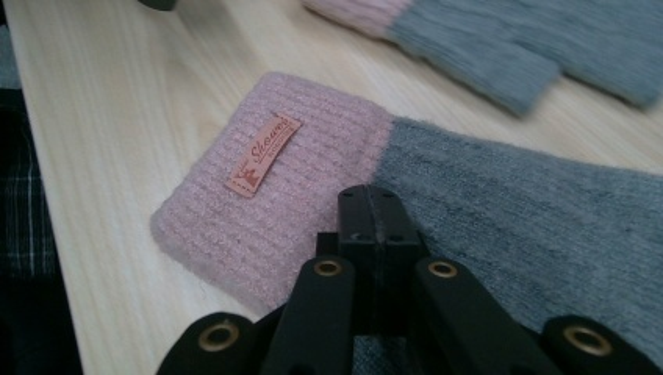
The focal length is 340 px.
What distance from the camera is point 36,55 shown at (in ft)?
0.567

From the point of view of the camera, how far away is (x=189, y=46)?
163 mm

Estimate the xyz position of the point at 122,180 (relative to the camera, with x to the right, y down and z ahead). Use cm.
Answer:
(-8.4, -0.3, 13.7)

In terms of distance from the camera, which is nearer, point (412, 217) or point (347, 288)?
point (347, 288)

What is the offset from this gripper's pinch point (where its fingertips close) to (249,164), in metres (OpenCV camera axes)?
(-0.040, -0.015, 0.018)

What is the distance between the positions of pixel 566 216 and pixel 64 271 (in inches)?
6.58

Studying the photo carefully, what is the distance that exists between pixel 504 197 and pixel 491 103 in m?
0.054

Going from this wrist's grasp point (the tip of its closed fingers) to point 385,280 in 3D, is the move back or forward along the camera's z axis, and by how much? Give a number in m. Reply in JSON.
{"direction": "back", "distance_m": 0.038}

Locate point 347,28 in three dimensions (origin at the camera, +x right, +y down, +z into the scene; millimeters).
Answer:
(8, -73, 156)

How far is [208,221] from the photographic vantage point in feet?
0.412

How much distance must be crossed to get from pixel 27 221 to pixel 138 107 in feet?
0.441

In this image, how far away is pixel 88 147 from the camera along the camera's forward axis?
14.6 cm

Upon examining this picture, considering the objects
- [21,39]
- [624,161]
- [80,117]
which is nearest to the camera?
[624,161]

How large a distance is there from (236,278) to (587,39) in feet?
0.522

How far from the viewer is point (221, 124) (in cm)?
14.2

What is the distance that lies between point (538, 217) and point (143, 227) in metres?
0.132

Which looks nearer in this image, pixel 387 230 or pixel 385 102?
pixel 387 230

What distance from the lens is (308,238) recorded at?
0.116 metres

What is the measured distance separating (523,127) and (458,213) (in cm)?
5.7

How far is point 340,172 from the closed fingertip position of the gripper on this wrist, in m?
0.015

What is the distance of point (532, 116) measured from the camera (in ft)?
0.422

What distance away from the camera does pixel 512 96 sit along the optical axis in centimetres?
12.4

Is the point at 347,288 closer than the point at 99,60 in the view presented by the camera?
Yes

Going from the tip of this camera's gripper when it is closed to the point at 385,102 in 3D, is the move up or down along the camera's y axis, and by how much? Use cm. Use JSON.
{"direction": "up", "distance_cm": 4.1}

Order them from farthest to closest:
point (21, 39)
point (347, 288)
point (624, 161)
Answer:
1. point (21, 39)
2. point (624, 161)
3. point (347, 288)

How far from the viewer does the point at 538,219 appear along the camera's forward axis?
3.60 inches

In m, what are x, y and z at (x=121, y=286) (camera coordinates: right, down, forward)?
(-0.074, 0.035, 0.120)
